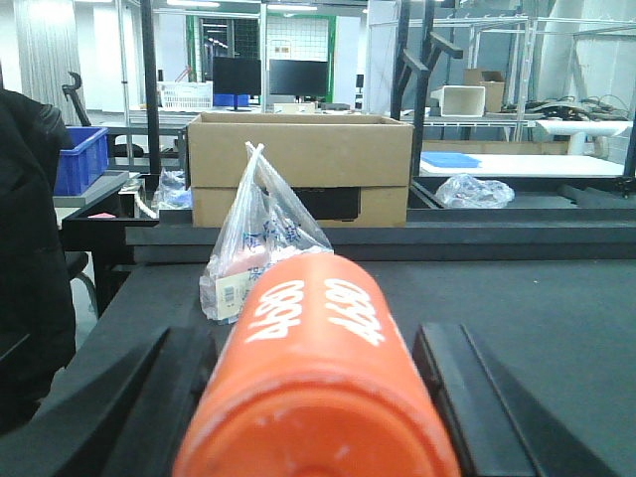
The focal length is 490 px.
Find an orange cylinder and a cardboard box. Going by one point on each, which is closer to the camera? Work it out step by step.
Orange cylinder: pixel (316, 393), depth ≈ 7.9 cm
Cardboard box: pixel (323, 151), depth ≈ 96.6 cm
Depths: 7.9 < 96.6
Answer: orange cylinder
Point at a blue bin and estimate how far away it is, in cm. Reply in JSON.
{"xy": [82, 164], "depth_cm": 151.3}
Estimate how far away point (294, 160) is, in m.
0.961
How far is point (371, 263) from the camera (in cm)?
101.2
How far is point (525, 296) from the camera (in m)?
0.890
